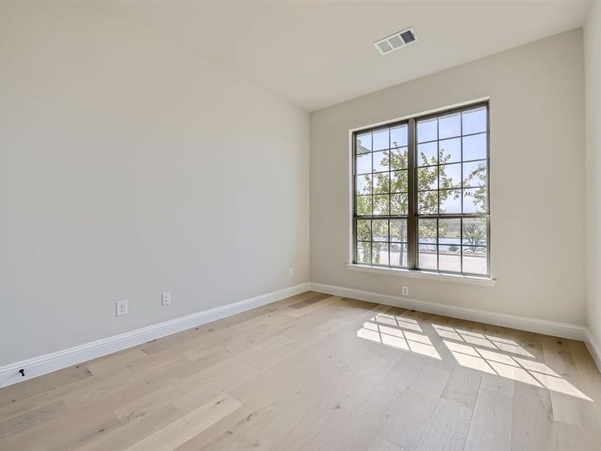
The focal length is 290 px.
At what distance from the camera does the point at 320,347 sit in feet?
8.08

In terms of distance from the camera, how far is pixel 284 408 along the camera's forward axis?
166 centimetres

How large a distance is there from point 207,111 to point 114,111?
2.98 ft

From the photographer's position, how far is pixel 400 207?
144 inches

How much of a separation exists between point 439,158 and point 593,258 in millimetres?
1629

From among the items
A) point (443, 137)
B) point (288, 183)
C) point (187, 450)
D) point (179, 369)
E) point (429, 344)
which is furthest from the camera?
point (288, 183)

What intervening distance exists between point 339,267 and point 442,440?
2.79 meters

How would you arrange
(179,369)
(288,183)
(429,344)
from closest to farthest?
1. (179,369)
2. (429,344)
3. (288,183)

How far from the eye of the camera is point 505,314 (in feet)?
9.48

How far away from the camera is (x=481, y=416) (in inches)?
62.0

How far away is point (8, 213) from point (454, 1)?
3.52 meters

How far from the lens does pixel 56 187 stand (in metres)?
2.09

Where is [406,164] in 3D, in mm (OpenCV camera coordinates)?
(1309, -748, 3609)

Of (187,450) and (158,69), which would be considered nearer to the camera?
(187,450)

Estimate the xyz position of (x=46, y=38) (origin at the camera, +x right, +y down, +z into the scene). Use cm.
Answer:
(-178, -131, 205)

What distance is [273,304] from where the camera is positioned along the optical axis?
3.68 metres

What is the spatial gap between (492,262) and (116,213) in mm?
3540

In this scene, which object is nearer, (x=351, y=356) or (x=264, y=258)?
(x=351, y=356)

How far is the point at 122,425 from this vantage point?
1509 mm

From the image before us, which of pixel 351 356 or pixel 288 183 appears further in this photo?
pixel 288 183

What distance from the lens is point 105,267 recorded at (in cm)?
233

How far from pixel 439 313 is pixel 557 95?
2.37 metres

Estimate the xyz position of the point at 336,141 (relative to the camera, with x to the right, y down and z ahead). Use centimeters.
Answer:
(51, -120, 418)
